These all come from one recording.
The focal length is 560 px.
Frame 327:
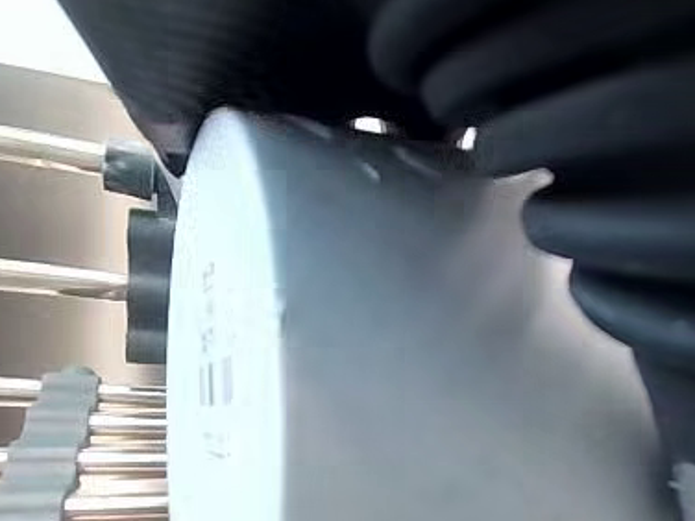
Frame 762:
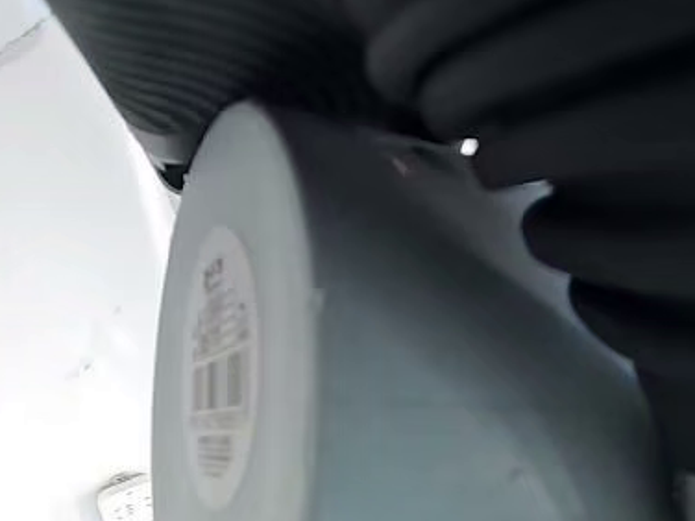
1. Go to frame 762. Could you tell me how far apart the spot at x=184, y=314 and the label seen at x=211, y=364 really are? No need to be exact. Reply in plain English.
Straight line: 20 mm.
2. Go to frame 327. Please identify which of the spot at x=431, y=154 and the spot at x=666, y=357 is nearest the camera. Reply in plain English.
The nearer one is the spot at x=666, y=357.
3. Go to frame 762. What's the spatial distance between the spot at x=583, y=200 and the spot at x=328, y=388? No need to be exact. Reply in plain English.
Best guess: 34 mm.
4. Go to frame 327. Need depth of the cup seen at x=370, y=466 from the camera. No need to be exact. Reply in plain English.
Looks like 61 mm.
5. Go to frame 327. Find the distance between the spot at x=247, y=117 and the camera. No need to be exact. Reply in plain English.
Roughly 80 mm from the viewpoint.
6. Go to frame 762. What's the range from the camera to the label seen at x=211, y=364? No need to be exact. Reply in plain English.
I'd say 87 mm.
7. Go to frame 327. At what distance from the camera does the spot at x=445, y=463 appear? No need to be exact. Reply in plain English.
About 64 mm from the camera.
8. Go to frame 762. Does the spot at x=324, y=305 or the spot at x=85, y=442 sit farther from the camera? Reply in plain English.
Probably the spot at x=85, y=442.
